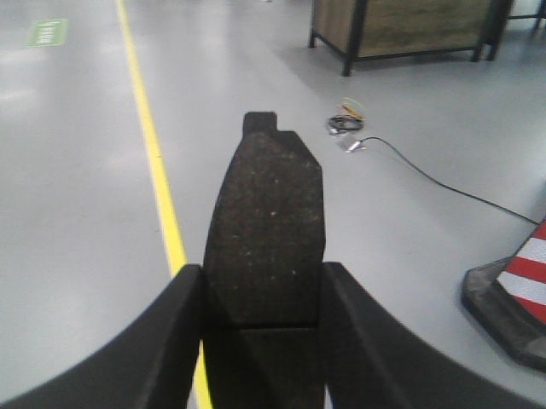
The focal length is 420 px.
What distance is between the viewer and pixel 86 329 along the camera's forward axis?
1246mm

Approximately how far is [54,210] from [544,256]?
5.533 ft

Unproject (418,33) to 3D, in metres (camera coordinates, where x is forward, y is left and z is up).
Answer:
(2.872, -1.055, 1.049)

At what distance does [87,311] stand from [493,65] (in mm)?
3109

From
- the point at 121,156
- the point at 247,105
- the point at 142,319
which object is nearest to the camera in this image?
the point at 142,319

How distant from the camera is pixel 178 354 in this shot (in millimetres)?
90

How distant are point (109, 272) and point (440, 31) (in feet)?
8.777

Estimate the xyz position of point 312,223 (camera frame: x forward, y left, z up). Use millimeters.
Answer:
(124, -15, -11)

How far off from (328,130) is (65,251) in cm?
140.2

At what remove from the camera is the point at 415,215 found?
5.589ft

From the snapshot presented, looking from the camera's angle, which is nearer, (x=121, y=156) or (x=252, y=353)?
(x=252, y=353)

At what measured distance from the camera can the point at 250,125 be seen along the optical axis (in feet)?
0.471

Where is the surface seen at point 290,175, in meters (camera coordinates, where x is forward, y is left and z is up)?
(0.131, -0.009, 0.004)

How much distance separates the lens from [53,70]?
2.871 meters

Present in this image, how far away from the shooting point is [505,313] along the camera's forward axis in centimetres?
123.9

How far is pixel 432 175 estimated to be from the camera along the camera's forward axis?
1.926 meters

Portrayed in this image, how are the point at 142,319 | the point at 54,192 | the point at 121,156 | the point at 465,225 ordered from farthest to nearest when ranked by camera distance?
the point at 121,156, the point at 54,192, the point at 465,225, the point at 142,319

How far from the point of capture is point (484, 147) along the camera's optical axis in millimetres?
2134

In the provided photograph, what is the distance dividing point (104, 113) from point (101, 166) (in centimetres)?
54.3

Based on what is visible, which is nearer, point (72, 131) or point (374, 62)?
point (72, 131)

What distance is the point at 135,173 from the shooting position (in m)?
1.896

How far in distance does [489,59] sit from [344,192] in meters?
2.104

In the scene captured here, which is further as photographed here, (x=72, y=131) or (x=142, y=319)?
(x=72, y=131)
